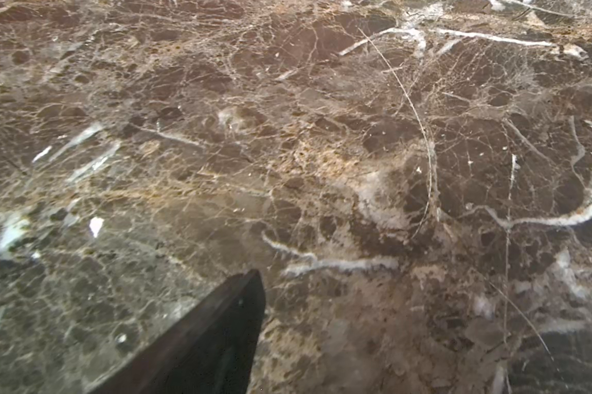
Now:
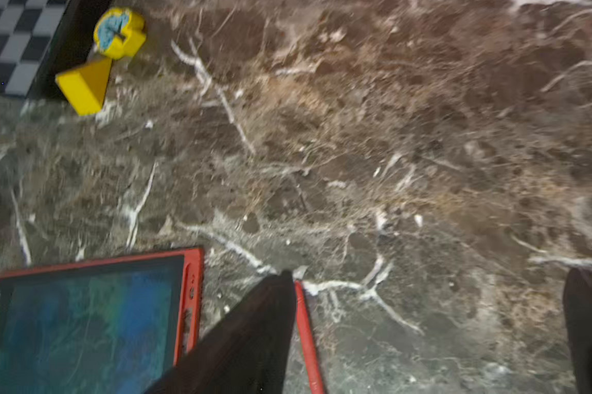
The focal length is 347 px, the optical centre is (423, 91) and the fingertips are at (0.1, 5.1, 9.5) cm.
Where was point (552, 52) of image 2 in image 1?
[357, 18]
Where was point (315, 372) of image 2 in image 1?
out of view
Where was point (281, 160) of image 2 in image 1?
out of view
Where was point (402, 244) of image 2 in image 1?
[42, 274]
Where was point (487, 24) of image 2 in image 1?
out of view
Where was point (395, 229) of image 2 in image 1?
[39, 247]
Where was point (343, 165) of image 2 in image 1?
out of view
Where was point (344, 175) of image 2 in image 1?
out of view
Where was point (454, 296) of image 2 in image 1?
[122, 362]
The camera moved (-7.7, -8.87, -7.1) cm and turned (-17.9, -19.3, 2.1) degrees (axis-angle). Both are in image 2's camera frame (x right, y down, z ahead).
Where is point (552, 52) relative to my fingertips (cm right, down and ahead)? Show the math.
In image 1: (357, 18)
Lens distortion: small
With the camera's turn undone = (357, 18) rotated by (17.9, 19.3, -2.1) degrees = (470, -107)
Shift in y = -107 - 52 = -159 px
Pixels from centre = -107 - 91 = -198 px
Depth = (focal length * move down - pixels from centre * move ahead) / shift = (347 * (-8.87) - (-198) * (-7.1)) / (-159) = (-3077.89 - 1405.8) / (-159) = -4483.69 / (-159) = 28.2 cm
Right of the camera ~ 10.5 cm
Down from the camera ~ -2.9 cm
Offset = (right, down, depth) - fingertips = (10.5, -2.9, 28.2) - (0.1, 5.1, 9.5) = (10.4, -8.0, 18.7) cm
Between the fingers? no
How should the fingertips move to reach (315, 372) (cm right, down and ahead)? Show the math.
In image 1: out of view, so can't triangulate
Depth ~ 24.6 cm
Right of the camera ~ -7.7 cm
Down from the camera ~ 18.7 cm
Offset = (right, down, depth) - fingertips = (-7.7, 18.7, 24.6) - (0.1, 5.1, 9.5) = (-7.8, 13.6, 15.1) cm
Between the fingers? no
